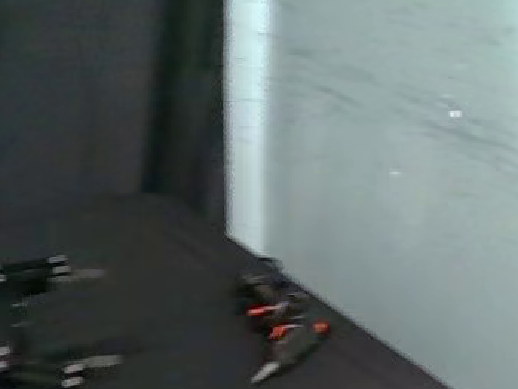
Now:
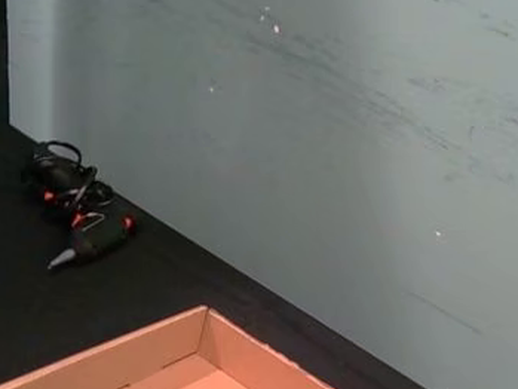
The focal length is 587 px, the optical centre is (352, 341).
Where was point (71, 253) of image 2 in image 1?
[273, 366]
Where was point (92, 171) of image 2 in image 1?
[290, 284]
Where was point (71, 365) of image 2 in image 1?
out of view
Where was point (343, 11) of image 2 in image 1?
out of view
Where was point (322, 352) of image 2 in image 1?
out of view
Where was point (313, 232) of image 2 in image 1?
[497, 305]
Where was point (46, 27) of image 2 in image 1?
[256, 129]
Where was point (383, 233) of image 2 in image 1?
out of view
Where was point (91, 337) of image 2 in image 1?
out of view
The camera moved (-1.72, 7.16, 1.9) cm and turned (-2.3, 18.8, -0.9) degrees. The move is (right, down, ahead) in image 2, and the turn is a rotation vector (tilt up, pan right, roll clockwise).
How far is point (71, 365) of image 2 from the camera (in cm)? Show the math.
Same point in image 1: out of view, so can't triangulate
Depth ≈ 32.7 cm
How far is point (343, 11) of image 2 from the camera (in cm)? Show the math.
Same point in image 1: out of view, so can't triangulate
Depth ≈ 71.8 cm
